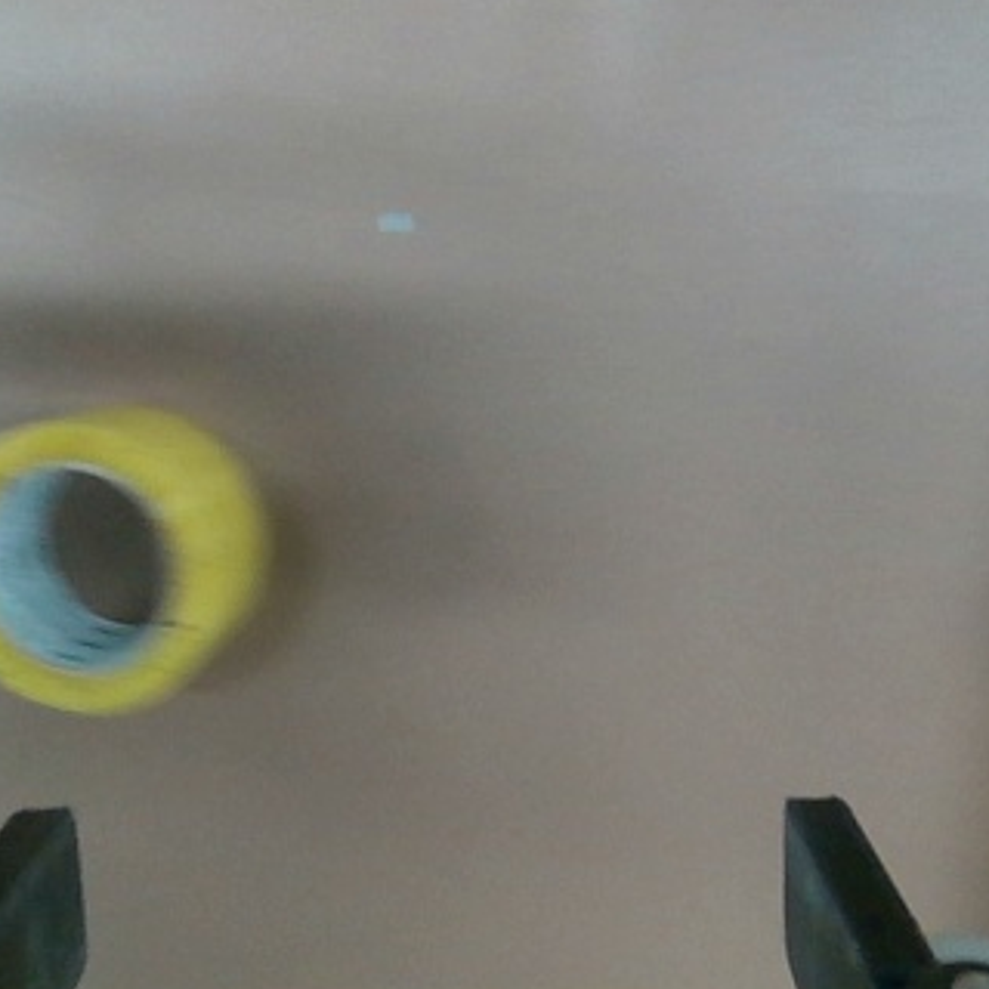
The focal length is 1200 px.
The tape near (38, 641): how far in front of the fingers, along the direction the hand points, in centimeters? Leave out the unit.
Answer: 29.3
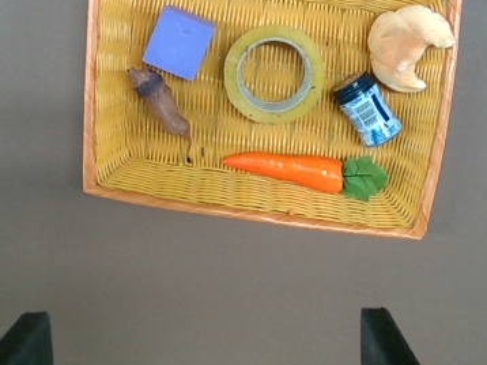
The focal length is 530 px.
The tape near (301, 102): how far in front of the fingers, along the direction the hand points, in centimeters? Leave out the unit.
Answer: 43.2
